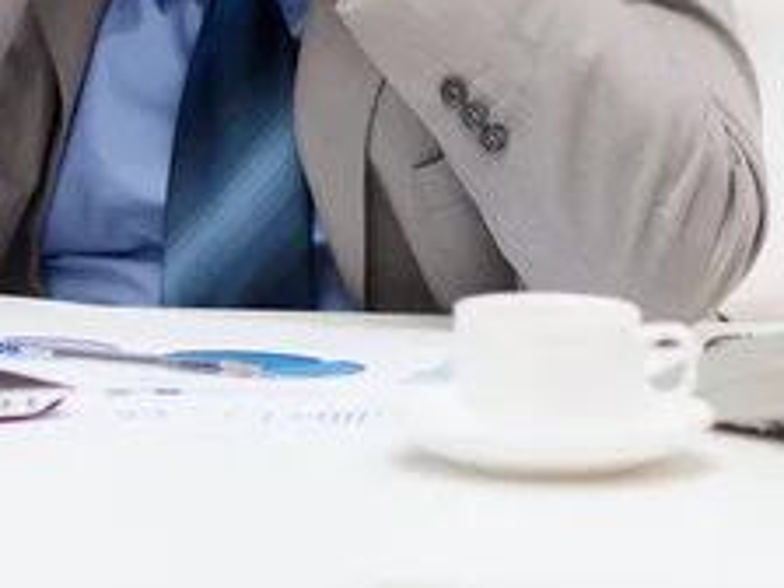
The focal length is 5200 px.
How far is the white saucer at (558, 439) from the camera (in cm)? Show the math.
Endpoints: (403, 426), (709, 430)
True size: about 13.2 cm
Size in pixels = sqrt((709 - 403)^2 + (430 - 426)^2) = 306 px
Depth = focal length * true size / size in pixels = 5200 * 13.2 / 306 = 224.3 cm
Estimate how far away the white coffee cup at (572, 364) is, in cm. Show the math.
Endpoints: (452, 356), (695, 356)
True size: about 10.5 cm
Size in pixels = 695 - 452 = 243 px
Depth = focal length * true size / size in pixels = 5200 * 10.5 / 243 = 224.7 cm
